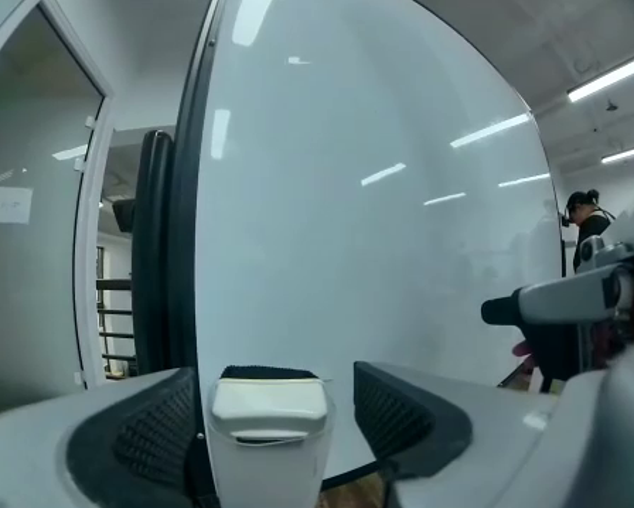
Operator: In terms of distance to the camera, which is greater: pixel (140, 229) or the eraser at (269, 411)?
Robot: Pixel (140, 229)
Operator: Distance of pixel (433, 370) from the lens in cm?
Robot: Approx. 21.3 centimetres
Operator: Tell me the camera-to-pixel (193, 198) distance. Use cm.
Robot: Approx. 12.2 centimetres
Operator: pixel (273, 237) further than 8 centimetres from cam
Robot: Yes
